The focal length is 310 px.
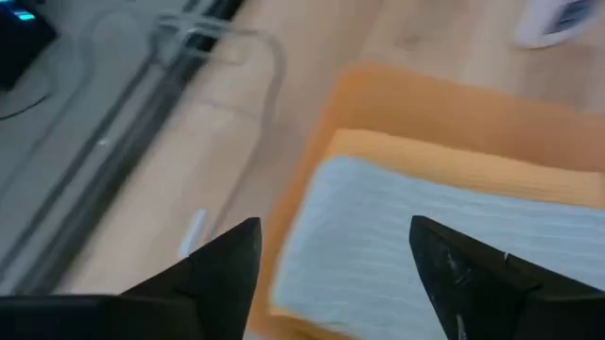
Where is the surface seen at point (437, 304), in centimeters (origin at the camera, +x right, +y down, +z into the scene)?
(3.9, 3.8, 8.9)

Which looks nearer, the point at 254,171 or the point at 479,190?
the point at 479,190

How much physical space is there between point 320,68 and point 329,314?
0.227 metres

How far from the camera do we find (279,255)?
17.8 centimetres

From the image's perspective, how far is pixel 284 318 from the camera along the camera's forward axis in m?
0.165

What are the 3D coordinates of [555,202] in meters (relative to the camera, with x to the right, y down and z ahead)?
(0.146, 0.017, 0.176)

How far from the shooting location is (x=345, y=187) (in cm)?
17.5

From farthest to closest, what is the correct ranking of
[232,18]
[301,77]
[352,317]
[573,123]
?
[232,18]
[301,77]
[573,123]
[352,317]

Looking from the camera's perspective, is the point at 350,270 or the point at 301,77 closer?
the point at 350,270

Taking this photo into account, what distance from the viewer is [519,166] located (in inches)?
7.44

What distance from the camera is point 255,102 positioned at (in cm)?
30.2

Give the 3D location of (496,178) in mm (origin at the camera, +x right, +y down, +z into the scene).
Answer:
(118, 3, 187)

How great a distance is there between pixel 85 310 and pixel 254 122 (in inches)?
10.54

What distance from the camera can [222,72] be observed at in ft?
1.069

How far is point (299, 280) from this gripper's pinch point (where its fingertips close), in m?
0.064

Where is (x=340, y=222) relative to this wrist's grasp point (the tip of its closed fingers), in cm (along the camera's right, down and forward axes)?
(1.0, 0.8, 6.0)

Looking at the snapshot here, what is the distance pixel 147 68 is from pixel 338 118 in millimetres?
223

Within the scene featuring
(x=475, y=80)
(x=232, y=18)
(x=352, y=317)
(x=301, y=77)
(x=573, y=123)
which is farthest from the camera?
(x=232, y=18)

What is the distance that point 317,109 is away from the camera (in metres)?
0.285

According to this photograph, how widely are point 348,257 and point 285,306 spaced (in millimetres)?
41

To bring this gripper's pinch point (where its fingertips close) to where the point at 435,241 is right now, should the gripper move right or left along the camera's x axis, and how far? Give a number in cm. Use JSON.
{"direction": "right", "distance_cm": 2.8}

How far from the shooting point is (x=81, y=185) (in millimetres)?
282

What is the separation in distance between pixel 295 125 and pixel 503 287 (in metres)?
0.237

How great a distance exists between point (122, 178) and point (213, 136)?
0.318 feet

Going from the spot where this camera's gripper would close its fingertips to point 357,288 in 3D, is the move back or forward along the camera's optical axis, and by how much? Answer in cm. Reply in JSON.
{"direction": "forward", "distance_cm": 5.0}

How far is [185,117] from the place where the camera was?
313mm
